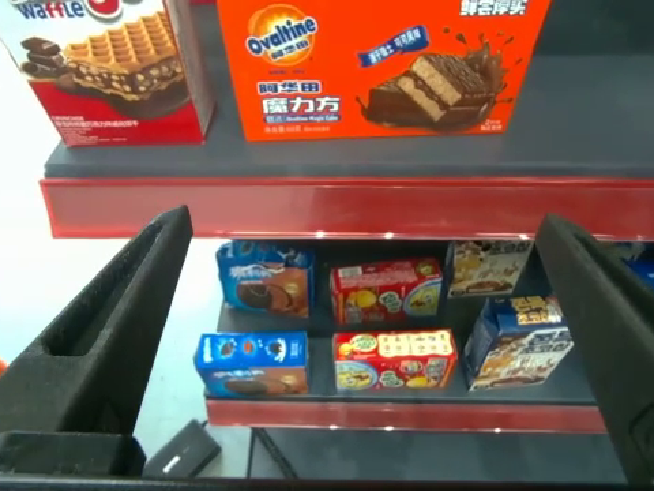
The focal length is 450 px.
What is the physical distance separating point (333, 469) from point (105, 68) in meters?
0.676

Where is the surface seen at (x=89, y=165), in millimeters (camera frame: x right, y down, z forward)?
(-156, -52, 291)

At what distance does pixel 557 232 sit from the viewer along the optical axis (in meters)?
0.118

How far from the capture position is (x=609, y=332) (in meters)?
0.094

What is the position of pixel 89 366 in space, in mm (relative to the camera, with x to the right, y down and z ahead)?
(-41, 21, 77)

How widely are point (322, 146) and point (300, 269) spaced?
0.331 m

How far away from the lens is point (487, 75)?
0.260 meters

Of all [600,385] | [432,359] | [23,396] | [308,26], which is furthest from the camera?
[432,359]

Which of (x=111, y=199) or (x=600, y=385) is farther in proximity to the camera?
(x=111, y=199)

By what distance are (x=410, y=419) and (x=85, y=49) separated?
52.5 cm

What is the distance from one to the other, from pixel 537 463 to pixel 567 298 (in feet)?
2.402

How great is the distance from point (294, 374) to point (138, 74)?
0.387 meters

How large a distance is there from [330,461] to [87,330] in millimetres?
731

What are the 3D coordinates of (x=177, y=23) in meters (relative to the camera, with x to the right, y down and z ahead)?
(-0.083, -0.122, 0.248)

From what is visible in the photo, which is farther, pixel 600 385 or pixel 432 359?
pixel 432 359

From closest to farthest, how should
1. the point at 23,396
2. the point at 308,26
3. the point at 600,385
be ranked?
the point at 23,396, the point at 600,385, the point at 308,26

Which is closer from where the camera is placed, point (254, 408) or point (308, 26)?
point (308, 26)

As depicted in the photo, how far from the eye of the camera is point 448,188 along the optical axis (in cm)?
27.1

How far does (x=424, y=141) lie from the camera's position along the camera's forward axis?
0.940 feet

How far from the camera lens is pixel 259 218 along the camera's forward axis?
0.285 meters

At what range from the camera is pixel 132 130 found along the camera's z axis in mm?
290

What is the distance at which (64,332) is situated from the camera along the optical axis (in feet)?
0.273

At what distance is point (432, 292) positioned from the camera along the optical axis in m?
0.607
